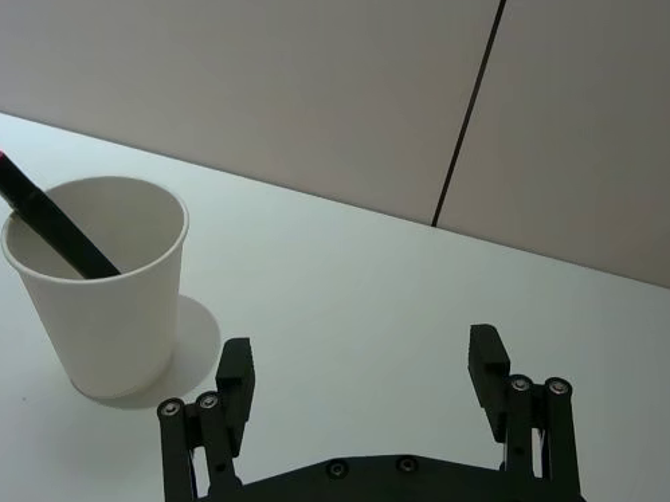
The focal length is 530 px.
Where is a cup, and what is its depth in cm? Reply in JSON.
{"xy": [104, 314], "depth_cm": 26.0}
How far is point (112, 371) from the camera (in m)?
0.295
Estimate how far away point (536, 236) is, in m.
0.484
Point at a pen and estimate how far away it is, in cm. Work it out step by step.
Position in the image: (44, 212)
Endpoints: (31, 229), (55, 205)
Span in pixels = √((55 − 31)² + (229 − 205)²) = 34 px
Real span ≈ 1.7 cm
Distance = focal length × real span ÷ span in pixels = 530 × 1.7 ÷ 34 = 26.5 cm
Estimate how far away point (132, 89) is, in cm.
50.0
